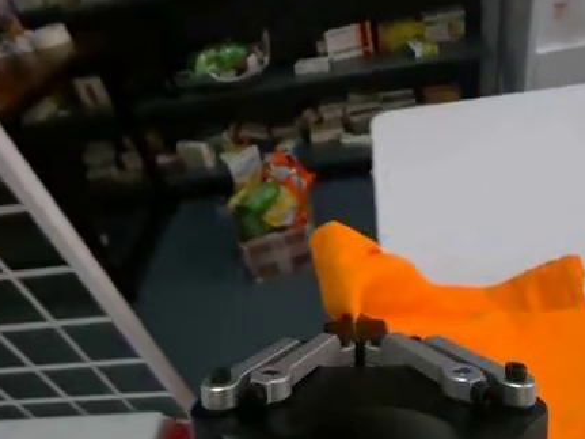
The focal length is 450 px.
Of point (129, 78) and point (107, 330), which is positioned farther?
point (129, 78)

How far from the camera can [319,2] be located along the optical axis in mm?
1666

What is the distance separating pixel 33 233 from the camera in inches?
77.38

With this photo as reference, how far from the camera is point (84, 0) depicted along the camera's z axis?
5.316 feet

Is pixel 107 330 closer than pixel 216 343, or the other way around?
pixel 216 343

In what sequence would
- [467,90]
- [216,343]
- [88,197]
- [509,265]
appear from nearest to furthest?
1. [509,265]
2. [216,343]
3. [467,90]
4. [88,197]

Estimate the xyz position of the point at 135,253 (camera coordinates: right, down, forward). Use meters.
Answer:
(-0.572, 0.125, 1.688)

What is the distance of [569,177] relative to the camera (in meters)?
0.450

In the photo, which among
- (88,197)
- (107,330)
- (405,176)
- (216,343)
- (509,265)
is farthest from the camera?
(88,197)

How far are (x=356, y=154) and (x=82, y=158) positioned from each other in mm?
1307

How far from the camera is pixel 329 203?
1749 millimetres

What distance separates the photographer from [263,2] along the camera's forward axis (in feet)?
5.537

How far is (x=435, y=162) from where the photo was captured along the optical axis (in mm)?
523

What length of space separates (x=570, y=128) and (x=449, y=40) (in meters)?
1.251

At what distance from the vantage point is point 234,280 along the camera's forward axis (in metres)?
1.577

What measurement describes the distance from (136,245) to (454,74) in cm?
138.7

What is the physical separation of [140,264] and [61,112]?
74.1cm

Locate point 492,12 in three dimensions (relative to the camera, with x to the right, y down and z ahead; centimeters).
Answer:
(71.4, -73.7, 154.2)

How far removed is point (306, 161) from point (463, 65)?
71.6cm

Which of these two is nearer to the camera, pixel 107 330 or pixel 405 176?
pixel 405 176

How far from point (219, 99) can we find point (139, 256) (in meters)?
0.654

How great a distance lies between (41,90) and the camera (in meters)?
1.239

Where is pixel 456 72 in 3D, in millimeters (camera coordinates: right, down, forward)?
(650, -578, 1720)
